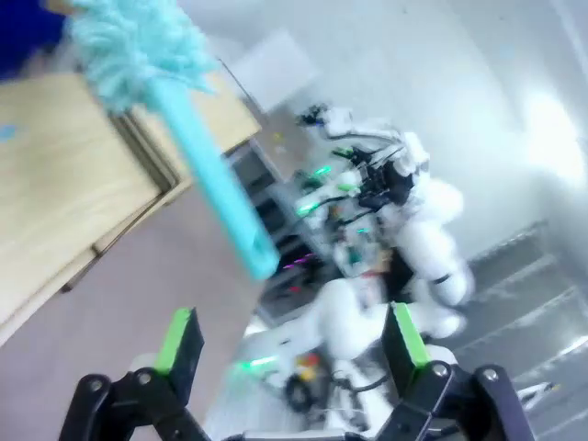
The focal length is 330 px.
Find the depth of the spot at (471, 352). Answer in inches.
112.0
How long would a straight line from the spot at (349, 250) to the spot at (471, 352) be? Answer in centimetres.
186.3
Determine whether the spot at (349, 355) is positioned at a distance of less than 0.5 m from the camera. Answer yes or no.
No
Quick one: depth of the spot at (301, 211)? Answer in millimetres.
2063
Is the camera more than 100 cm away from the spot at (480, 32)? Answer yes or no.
Yes
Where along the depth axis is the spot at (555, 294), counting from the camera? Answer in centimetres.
257.6
